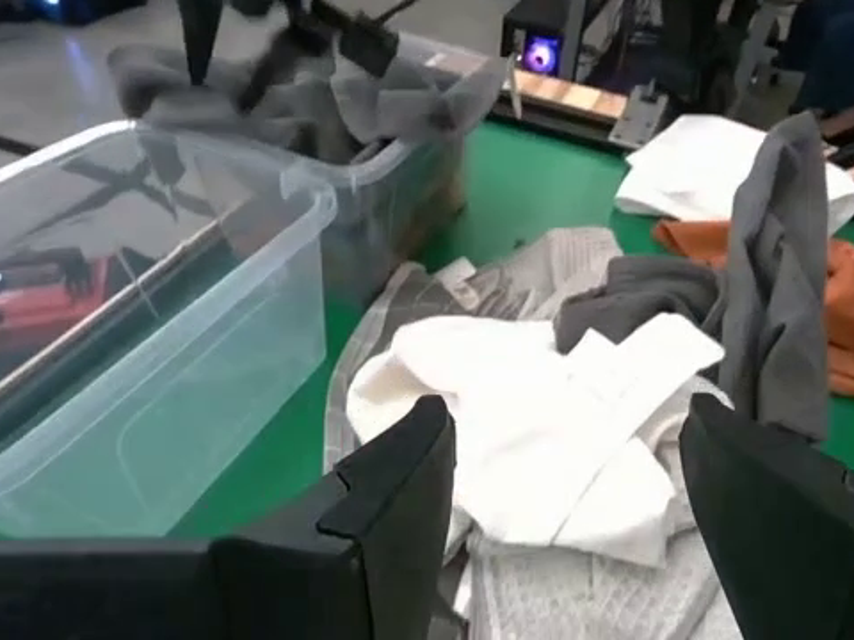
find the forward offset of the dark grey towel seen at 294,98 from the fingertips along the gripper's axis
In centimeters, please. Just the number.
38.4
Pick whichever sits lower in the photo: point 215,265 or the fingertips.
the fingertips
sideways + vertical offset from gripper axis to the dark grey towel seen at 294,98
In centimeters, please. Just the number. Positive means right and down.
[-18.2, -6.9]
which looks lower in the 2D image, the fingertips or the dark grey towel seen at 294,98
the fingertips
